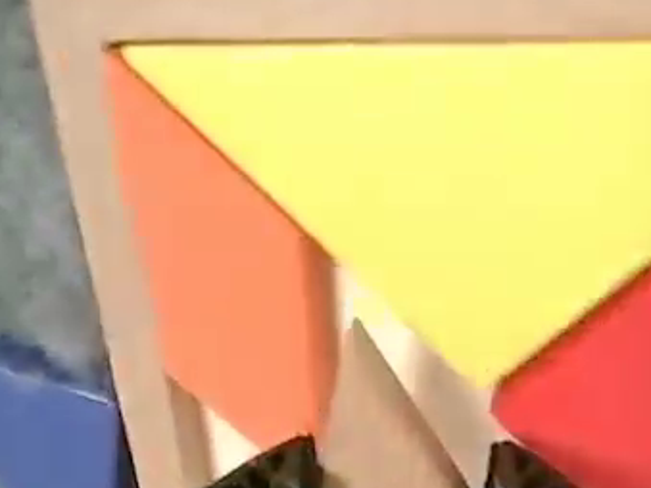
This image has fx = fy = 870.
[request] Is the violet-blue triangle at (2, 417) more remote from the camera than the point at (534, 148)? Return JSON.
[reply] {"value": true}
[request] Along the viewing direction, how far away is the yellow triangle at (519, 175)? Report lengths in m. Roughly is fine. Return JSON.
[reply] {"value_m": 0.12}
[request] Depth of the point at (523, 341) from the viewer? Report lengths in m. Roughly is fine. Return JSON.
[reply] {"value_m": 0.13}
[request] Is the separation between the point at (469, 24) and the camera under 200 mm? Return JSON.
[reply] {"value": true}
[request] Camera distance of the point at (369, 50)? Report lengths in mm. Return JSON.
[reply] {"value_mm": 117}
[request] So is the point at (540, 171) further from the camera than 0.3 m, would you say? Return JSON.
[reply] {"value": false}
